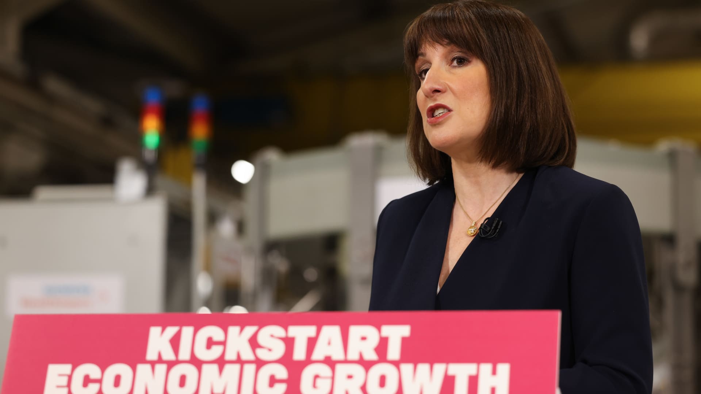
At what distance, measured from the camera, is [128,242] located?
267 centimetres

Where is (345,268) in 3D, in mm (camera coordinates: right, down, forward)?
(-22, 302, 3223)

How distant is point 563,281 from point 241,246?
8.77 feet

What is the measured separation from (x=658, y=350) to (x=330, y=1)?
545 cm

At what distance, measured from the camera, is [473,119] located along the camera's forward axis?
0.85 metres

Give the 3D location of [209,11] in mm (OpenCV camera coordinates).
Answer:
(-1402, -1841, 7609)

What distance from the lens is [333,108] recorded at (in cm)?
837

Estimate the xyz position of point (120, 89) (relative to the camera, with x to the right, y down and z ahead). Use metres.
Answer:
(-2.33, -1.08, 7.75)

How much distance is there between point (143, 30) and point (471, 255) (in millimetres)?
6637

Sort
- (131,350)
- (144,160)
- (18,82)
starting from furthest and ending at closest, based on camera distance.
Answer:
(18,82), (144,160), (131,350)

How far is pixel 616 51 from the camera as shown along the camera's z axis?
898cm

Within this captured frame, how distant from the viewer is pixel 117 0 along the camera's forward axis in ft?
21.1

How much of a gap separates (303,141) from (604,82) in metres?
3.25

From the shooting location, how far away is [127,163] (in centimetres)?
280

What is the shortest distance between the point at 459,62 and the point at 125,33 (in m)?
6.90

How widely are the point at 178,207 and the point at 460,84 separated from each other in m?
2.31

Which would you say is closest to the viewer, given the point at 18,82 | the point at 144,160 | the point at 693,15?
the point at 144,160

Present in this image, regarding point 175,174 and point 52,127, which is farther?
point 175,174

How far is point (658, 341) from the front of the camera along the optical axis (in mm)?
3020

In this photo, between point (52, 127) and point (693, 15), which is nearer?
point (52, 127)

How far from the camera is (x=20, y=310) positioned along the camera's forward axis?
264 cm

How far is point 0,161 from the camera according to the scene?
6098mm

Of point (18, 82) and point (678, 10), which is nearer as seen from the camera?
point (18, 82)
